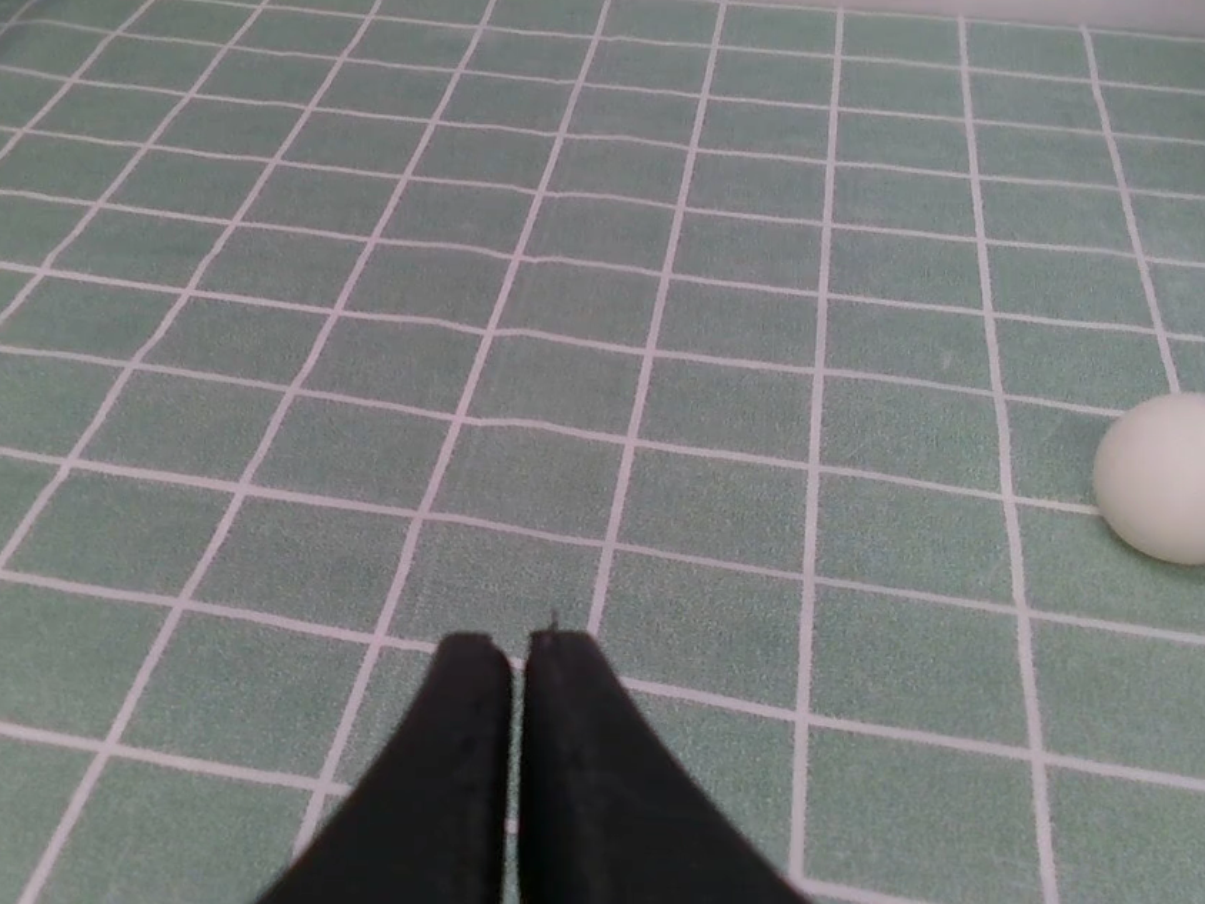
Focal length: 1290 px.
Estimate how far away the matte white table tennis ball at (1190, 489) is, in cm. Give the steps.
Actual size: about 3.8 cm
Edge pixels: (1190, 393), (1190, 564)
Size in pixels = 564 - 393 = 171 px
Distance = focal length * actual size / size in pixels = 1290 * 3.8 / 171 = 28.7 cm
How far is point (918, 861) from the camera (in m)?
0.243
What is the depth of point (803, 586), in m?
0.291
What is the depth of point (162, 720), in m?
0.266
